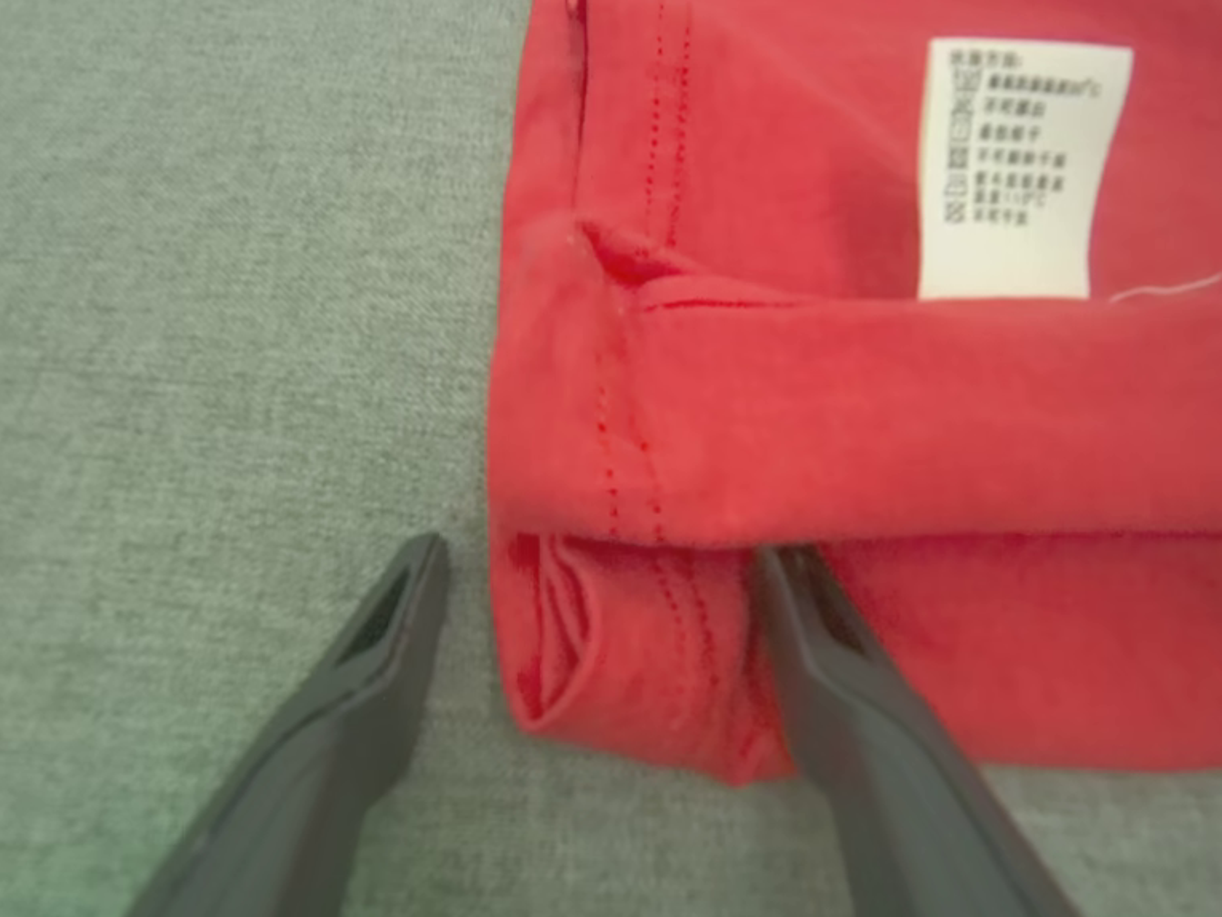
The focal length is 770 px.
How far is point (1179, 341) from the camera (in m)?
0.10
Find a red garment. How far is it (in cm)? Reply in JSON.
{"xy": [1206, 515], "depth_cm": 9.2}
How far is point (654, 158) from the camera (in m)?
0.13
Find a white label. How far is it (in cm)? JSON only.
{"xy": [1021, 96], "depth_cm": 9.6}
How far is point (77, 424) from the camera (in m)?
0.10
